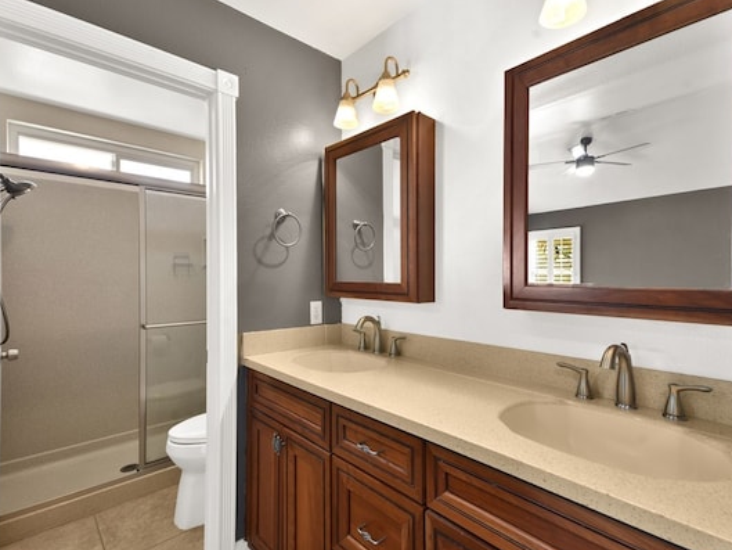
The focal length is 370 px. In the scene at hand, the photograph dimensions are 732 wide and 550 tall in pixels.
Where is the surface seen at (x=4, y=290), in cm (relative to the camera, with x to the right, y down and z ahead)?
(-225, 10, 228)

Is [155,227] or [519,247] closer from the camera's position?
[519,247]

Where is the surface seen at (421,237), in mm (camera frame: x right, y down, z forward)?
(238, -158, 1584)

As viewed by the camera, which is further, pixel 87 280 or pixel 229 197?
pixel 87 280

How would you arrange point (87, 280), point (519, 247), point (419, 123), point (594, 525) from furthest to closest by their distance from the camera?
point (87, 280), point (419, 123), point (519, 247), point (594, 525)

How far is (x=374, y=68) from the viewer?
1926mm

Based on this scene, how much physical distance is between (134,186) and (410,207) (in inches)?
84.0

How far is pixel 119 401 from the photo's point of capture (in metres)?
2.65

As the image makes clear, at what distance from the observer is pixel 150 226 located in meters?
2.67

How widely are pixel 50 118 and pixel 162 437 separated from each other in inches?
93.6

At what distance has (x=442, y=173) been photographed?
1588 millimetres

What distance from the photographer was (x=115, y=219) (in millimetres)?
2632

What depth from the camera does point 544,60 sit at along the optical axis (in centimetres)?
122

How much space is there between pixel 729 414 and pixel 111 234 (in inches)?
129

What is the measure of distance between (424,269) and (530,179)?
54cm

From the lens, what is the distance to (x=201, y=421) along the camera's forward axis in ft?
7.19

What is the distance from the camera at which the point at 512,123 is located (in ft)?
4.25

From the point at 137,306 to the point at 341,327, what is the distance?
1.67 meters

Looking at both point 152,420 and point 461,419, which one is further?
point 152,420

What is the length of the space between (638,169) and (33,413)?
11.2ft

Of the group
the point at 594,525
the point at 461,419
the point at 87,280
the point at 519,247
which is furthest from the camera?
the point at 87,280

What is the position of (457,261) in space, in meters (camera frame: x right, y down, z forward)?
(0.38, -0.06, 1.53)

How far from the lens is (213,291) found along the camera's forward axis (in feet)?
5.37
